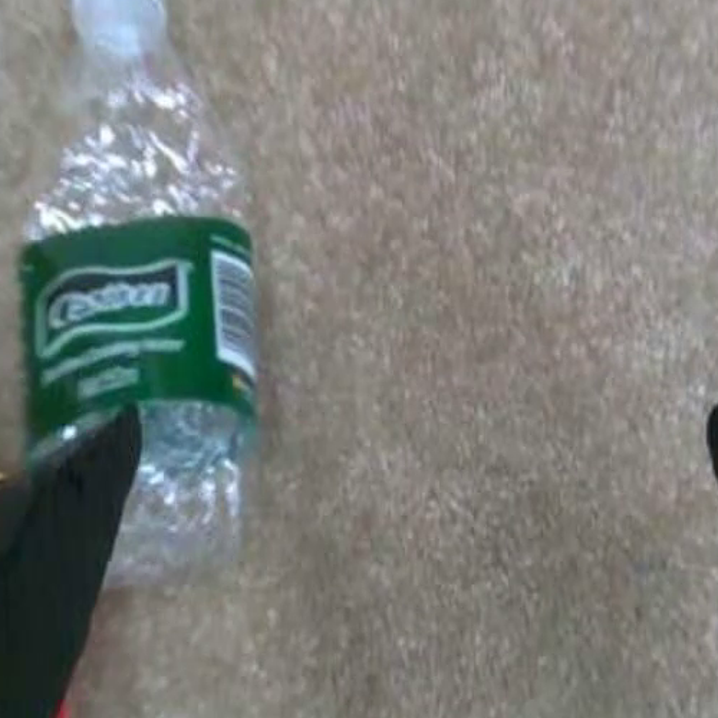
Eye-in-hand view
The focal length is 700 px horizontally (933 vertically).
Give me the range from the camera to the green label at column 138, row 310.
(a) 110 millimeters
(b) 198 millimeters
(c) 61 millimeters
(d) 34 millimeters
(b)
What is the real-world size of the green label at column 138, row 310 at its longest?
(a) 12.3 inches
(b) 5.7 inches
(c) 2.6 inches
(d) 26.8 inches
(c)
